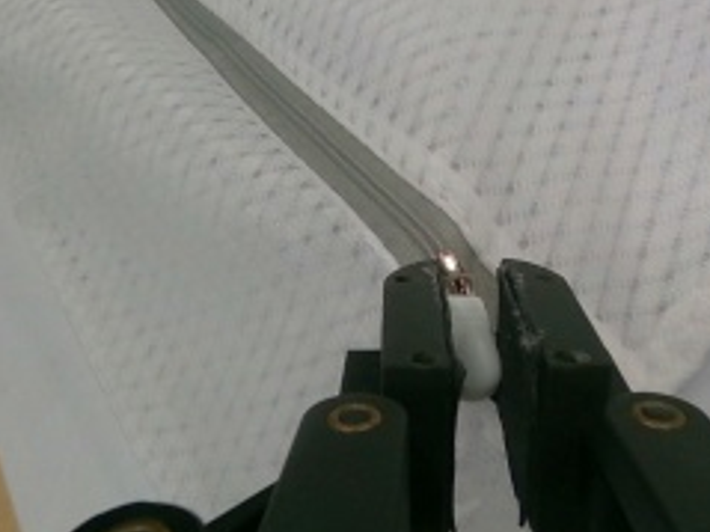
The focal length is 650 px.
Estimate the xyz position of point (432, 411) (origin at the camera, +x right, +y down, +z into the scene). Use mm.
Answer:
(9, 17, 75)

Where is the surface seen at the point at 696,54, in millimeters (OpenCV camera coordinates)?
(78, -49, 142)

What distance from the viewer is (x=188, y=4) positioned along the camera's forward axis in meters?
0.24

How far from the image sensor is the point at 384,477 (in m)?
0.06

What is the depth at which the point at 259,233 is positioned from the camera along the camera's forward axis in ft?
0.56

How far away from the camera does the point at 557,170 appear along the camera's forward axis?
0.14 meters

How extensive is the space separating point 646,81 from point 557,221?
0.04 meters

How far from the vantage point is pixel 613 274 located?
0.12m

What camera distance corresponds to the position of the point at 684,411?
0.07m

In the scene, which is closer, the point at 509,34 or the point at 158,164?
the point at 509,34

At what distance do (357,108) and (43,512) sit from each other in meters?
0.14

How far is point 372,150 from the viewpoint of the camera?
0.17 meters

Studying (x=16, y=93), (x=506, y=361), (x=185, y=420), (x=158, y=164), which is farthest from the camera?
(x=16, y=93)

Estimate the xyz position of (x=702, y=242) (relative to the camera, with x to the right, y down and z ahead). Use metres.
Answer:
(0.071, -0.005, 0.125)

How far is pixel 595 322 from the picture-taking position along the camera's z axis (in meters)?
0.12

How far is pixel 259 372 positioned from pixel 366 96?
80 mm

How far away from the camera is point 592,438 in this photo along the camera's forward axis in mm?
71

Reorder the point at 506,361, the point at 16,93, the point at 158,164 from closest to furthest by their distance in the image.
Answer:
the point at 506,361
the point at 158,164
the point at 16,93

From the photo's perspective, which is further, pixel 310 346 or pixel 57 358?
pixel 57 358

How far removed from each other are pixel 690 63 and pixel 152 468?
0.526 ft

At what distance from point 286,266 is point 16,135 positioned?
0.14 m

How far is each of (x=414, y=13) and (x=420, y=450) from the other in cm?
14.2

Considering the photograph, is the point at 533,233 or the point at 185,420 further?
the point at 185,420
